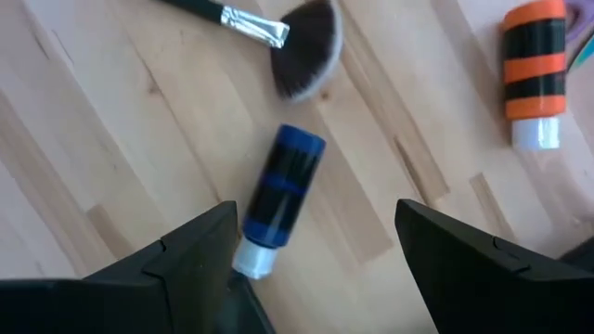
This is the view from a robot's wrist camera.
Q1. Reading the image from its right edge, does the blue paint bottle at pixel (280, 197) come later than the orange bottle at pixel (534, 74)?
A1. yes

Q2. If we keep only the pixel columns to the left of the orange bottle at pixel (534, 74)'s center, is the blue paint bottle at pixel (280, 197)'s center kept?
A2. yes

